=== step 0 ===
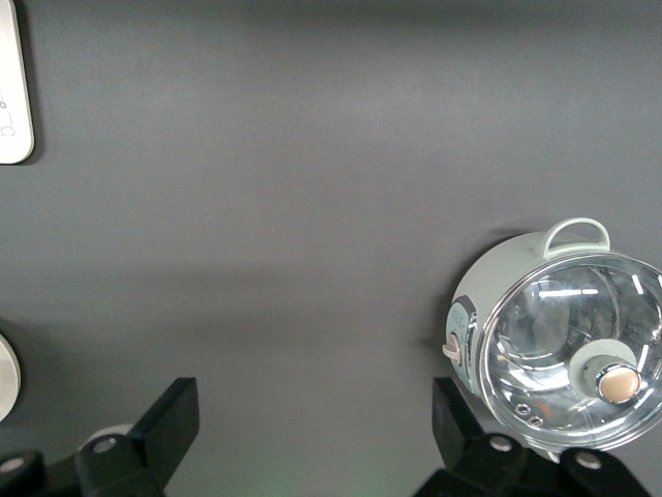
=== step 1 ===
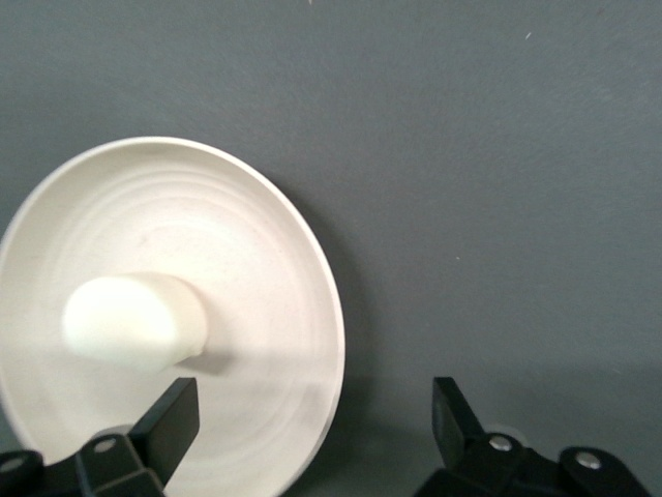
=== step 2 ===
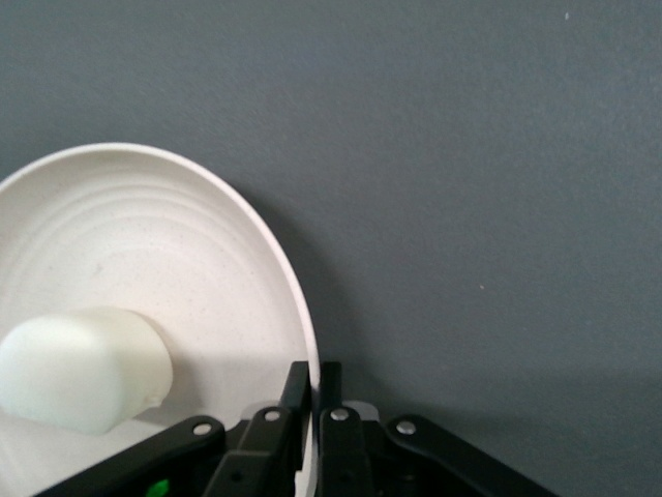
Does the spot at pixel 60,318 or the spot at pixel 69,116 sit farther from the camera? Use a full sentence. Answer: Of the spot at pixel 60,318 and the spot at pixel 69,116, the more remote from the camera is the spot at pixel 69,116.
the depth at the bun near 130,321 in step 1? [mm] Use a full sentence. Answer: The bun near 130,321 in step 1 lies at roughly 178 mm from the camera.
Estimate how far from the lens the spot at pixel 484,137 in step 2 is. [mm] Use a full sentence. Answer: The spot at pixel 484,137 in step 2 is at a depth of 162 mm.
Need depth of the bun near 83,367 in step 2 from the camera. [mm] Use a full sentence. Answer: Seen from the camera, the bun near 83,367 in step 2 lies at a depth of 148 mm.
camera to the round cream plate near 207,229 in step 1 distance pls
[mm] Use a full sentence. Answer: From where the picture was taken, the round cream plate near 207,229 in step 1 is about 210 mm away.
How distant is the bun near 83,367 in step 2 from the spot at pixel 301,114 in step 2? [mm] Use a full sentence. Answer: A string stretched from the spot at pixel 301,114 in step 2 to the bun near 83,367 in step 2 would measure 134 mm.
